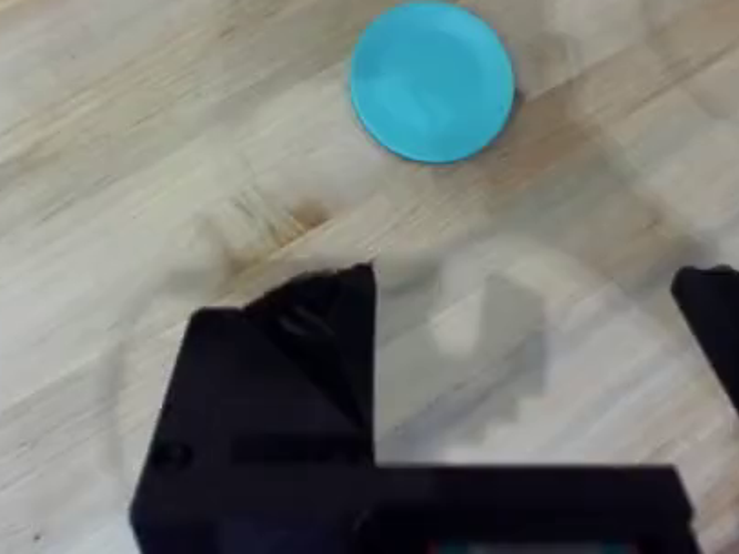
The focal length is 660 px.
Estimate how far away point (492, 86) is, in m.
0.462
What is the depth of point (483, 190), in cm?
45.8
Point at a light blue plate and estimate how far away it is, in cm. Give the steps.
Position in the image: (430, 77)
Edges: (350, 82), (512, 82)
Size in pixels = 512 - 350 = 162 px
True size ≈ 11.3 cm
Distance = focal length · true size / size in pixels = 660 · 11.3 / 162 = 46.0 cm
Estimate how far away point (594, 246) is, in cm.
46.2
